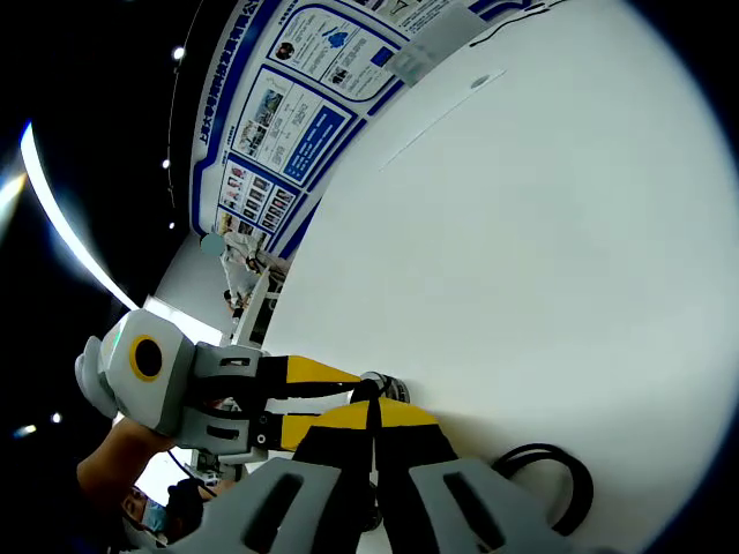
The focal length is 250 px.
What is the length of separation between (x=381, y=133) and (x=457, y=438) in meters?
0.72

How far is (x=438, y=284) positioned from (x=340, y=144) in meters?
2.39

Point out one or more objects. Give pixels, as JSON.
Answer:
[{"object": "rubber ring", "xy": [367, 390]}]

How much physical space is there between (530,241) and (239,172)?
3.17m

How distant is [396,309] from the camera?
0.19 m

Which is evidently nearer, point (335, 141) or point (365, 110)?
point (365, 110)

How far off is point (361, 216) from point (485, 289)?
0.28 m

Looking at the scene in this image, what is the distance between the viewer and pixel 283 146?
209.6 cm

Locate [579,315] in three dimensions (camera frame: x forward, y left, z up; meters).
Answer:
(0.075, -0.085, -0.012)

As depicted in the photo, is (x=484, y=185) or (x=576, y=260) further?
(x=484, y=185)

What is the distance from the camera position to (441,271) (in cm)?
16.3

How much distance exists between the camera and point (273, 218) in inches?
121.09

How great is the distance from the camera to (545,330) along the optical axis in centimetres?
8.6

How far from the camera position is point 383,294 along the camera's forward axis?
212 mm

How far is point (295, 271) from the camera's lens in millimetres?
650

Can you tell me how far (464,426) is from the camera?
9.7 centimetres

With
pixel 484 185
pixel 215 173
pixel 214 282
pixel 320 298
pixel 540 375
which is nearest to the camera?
pixel 540 375

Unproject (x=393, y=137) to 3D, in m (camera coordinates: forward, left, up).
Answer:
(0.471, -0.042, 0.330)
